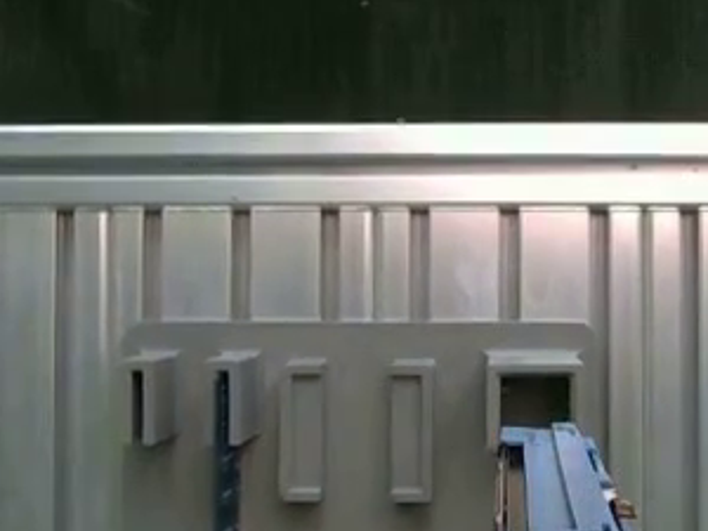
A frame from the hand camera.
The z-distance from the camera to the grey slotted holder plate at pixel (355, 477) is 0.41 metres.
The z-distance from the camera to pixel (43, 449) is 0.44 metres.
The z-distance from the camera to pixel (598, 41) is 1.19 metres.
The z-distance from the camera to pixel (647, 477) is 0.40 metres.
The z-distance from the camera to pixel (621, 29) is 1.19 metres.
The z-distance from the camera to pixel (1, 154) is 0.44 metres.
